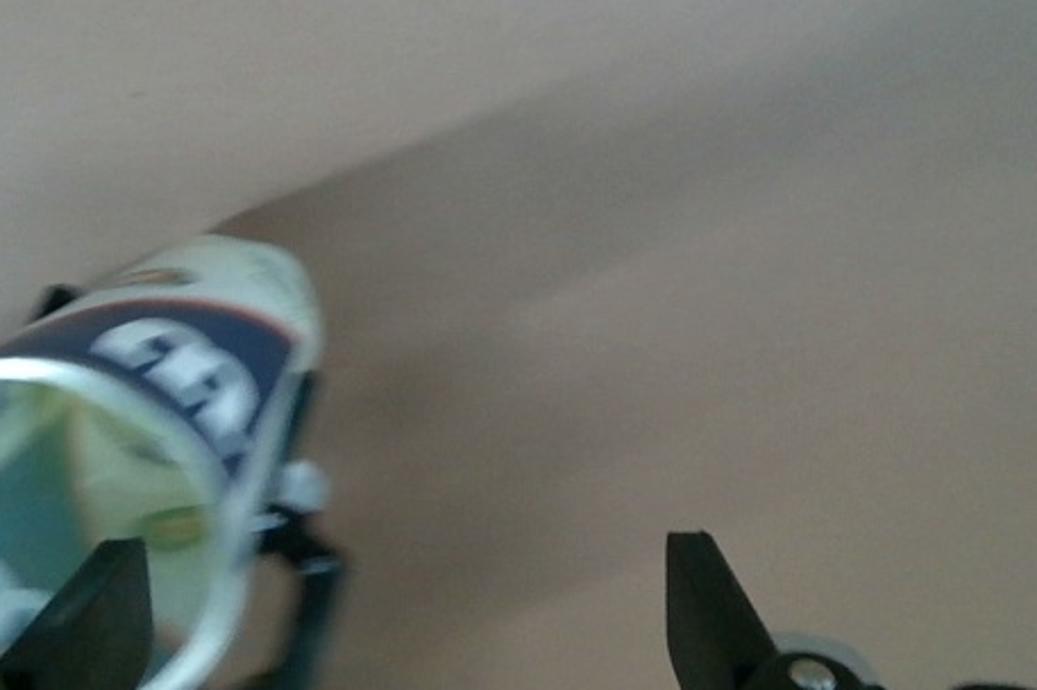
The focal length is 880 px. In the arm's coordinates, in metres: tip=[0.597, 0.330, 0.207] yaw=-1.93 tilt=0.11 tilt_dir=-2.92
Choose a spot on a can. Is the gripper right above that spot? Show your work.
Can: pixel (132, 414)
Spot straight below the gripper: (406, 272)
Offset right in the picture ≈ -0.052 m
Offset up in the picture ≈ 0.023 m (measured parallel to the ground, though from here the point appears below the landing spot)
Picture right, in the arm's axes = (cos(yaw), sin(yaw)) = (cos(-1.93), sin(-1.93)) = (-0.352, -0.936)
Picture up, in the arm's axes = (-sin(yaw), cos(yaw)) = (0.936, -0.352)
Move = offset right × picture right + offset up × picture up = -0.052 × (-0.352, -0.936) + 0.023 × (0.936, -0.352) = (0.040, 0.041) m
Goal = tip + move = (0.597, 0.330) + (0.040, 0.041) = (0.637, 0.371) m
Distance to move = √(0.040² + 0.041²) = 0.057 m
Lined up (within 0.02 m)? 0.057 ≥ 0.02, so no
